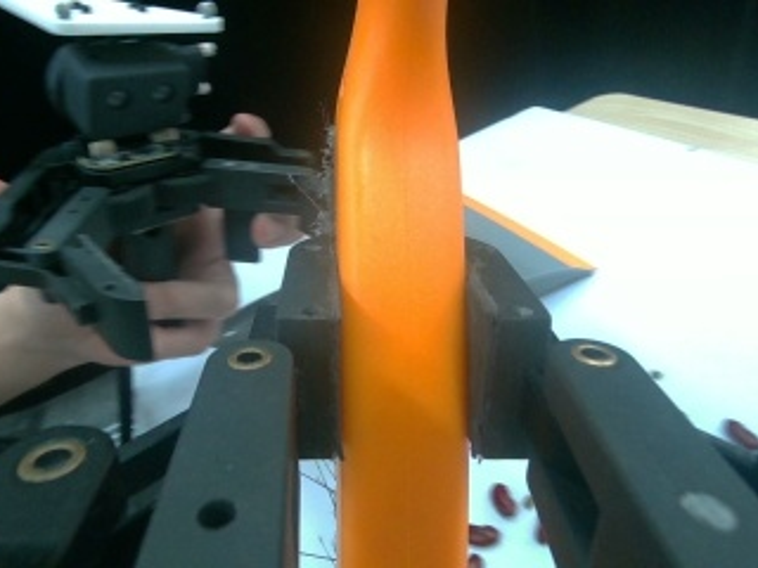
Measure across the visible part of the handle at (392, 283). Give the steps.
Physical size ≈ 2.1 cm
Edge pixels: (340, 284), (465, 283)
Size in the image = √((465 − 340)² + (284 − 283)²) = 125 px
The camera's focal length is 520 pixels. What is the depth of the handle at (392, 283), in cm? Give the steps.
Distance = focal length × physical size / size in the image = 520 × 2.1 / 125 = 8.7 cm
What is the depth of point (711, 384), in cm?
25.8
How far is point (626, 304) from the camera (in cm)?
31.6
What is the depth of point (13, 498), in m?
0.053
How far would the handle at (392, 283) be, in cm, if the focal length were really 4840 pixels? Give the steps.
Distance = focal length × physical size / size in the image = 4840 × 2.1 / 125 = 81.3 cm
